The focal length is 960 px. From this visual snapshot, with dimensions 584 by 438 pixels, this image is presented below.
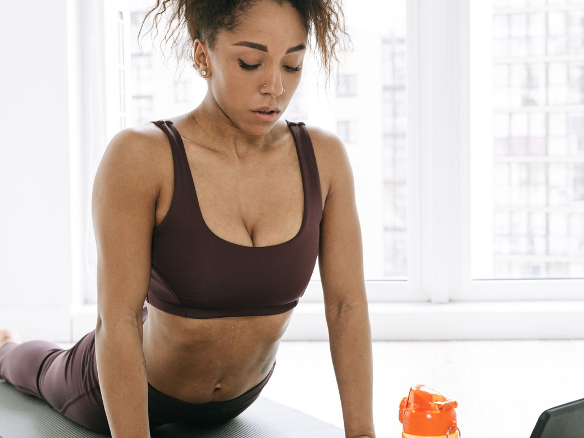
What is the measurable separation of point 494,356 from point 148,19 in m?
1.62

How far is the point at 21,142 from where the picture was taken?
3215mm

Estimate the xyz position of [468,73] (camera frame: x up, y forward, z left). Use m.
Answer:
(0.50, 3.28, -0.61)

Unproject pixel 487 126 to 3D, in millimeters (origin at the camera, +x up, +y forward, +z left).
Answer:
(325, 3333, -686)

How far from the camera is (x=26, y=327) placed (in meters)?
3.23

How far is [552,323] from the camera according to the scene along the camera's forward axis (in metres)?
3.08

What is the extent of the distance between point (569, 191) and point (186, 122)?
1.98 m

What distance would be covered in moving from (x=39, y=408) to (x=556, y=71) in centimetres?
206

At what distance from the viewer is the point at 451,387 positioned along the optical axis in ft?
7.92

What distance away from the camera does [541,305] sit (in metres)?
3.18

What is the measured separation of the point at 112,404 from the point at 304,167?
20.6 inches

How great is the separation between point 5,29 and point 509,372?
6.32 ft

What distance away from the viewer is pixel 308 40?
5.40 feet

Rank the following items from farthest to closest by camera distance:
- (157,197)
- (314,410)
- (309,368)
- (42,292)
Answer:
(42,292), (309,368), (314,410), (157,197)

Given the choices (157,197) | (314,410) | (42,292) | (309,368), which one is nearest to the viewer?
(157,197)

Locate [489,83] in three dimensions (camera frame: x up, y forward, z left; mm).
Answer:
(477, 3326, -695)

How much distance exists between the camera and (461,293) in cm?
329

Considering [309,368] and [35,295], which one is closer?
[309,368]

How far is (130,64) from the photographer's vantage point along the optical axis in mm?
3462

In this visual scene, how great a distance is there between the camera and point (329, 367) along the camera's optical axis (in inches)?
106

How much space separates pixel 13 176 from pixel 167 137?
1.72m

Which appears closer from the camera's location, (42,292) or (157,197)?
(157,197)

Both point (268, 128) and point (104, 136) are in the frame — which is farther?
point (104, 136)
